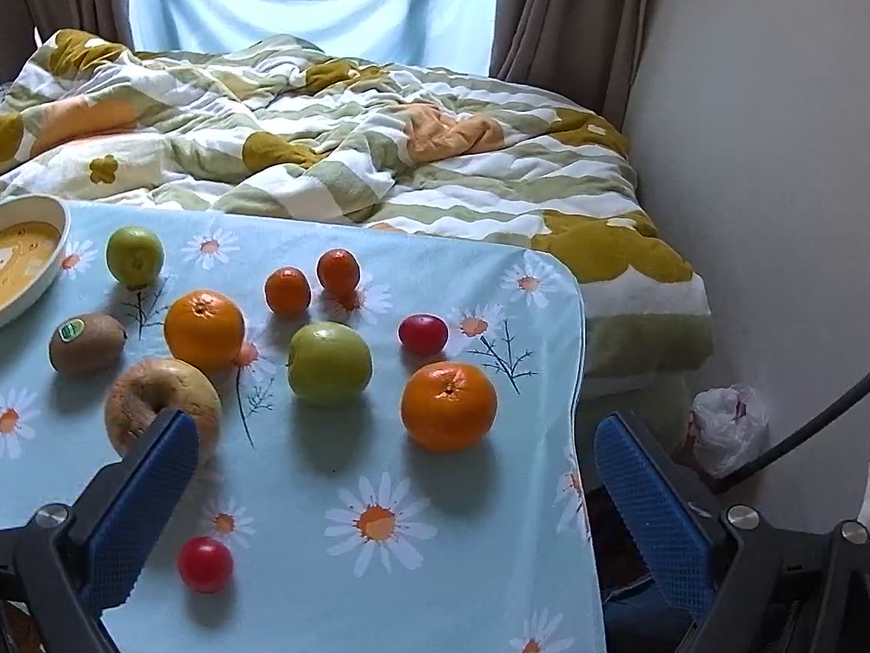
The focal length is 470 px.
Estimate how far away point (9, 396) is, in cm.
27.3
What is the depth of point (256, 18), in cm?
139.6
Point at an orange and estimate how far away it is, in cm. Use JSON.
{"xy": [449, 407], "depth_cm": 26.2}
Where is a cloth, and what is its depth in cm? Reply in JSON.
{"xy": [409, 618], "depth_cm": 20.7}
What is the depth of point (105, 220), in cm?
43.2
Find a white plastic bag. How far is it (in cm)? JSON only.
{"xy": [727, 428], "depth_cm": 56.9}
